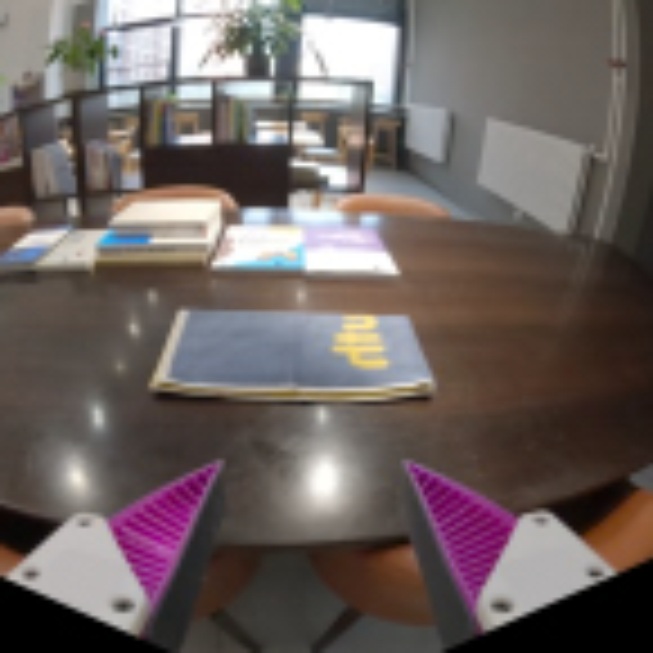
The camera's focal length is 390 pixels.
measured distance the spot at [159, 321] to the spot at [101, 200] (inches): 69.2
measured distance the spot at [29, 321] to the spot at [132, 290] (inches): 8.4
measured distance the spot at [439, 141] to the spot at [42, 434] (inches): 195.0
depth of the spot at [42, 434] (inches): 14.8
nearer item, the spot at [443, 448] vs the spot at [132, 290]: spot at [443, 448]
